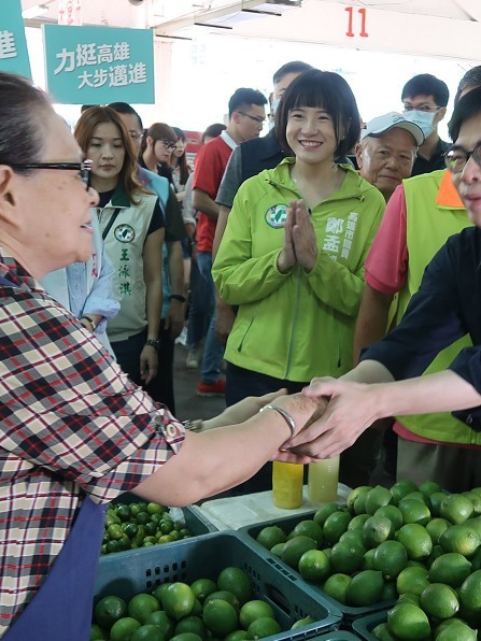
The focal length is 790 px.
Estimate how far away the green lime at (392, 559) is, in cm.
144.4
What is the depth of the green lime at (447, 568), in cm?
138.1
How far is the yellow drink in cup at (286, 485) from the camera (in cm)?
197.0
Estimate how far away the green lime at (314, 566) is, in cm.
150.9
